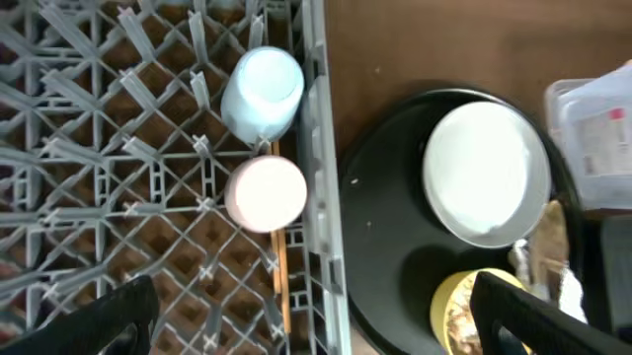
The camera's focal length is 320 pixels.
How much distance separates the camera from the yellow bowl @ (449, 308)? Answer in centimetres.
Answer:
Depth: 35.9 centimetres.
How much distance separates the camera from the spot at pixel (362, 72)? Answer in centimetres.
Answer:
Depth: 40.5 centimetres.
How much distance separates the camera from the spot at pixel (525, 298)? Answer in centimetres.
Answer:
Depth: 7.5 centimetres.
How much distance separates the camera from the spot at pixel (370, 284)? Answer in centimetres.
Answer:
Depth: 37.5 centimetres.
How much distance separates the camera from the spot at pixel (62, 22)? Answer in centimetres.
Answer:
Depth: 26.2 centimetres.
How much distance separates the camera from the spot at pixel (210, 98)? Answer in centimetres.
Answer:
Depth: 34.6 centimetres.
